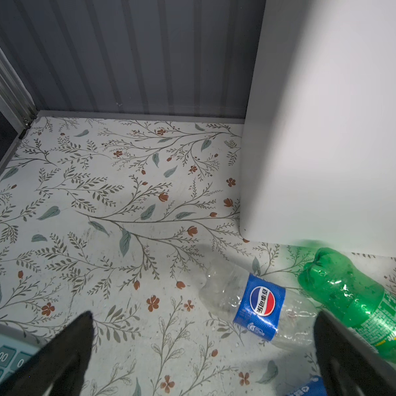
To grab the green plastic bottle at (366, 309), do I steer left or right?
right
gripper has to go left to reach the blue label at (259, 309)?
no
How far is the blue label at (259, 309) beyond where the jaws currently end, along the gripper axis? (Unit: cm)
about 9.5 centimeters
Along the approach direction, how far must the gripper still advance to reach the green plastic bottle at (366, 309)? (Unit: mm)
about 94 millimeters
